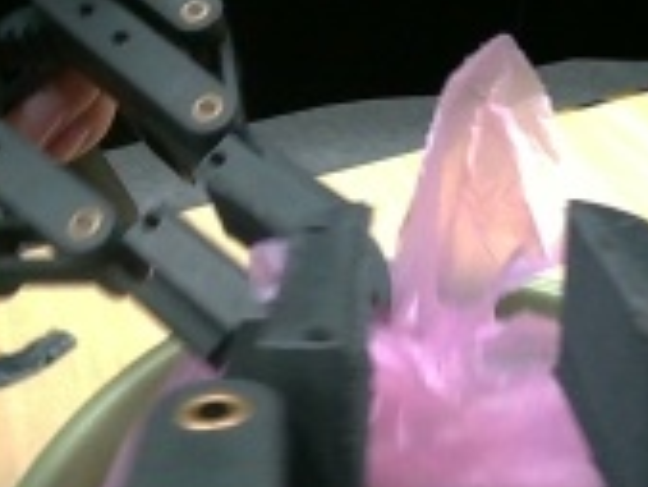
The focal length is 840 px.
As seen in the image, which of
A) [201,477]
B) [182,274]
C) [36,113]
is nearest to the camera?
[201,477]

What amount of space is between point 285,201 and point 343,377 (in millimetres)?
76

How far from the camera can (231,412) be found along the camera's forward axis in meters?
0.069

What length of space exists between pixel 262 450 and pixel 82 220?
97mm

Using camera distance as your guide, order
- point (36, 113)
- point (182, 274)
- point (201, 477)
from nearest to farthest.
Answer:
point (201, 477) → point (182, 274) → point (36, 113)

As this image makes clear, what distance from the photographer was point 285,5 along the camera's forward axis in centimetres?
141.7

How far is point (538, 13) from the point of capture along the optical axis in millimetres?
1605

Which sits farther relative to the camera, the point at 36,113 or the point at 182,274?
the point at 36,113

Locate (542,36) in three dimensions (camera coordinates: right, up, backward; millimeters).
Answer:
(445, 421, -1647)

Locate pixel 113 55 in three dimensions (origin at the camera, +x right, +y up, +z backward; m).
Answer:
(-0.040, 0.036, -0.160)

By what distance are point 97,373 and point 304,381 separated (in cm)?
46.3

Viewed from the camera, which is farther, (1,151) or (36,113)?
(36,113)

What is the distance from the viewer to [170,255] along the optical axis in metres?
0.143

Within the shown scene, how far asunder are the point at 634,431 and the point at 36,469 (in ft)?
0.591

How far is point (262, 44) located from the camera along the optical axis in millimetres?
1448

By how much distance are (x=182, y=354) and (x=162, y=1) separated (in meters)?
0.119

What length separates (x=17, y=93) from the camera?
0.590 feet

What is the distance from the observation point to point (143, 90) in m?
0.158

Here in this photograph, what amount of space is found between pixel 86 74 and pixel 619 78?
1723 mm

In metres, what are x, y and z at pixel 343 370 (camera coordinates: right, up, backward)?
(0.002, -0.011, -0.071)

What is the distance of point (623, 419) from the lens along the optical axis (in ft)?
0.262

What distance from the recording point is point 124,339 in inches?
20.89

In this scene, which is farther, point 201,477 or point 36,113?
point 36,113
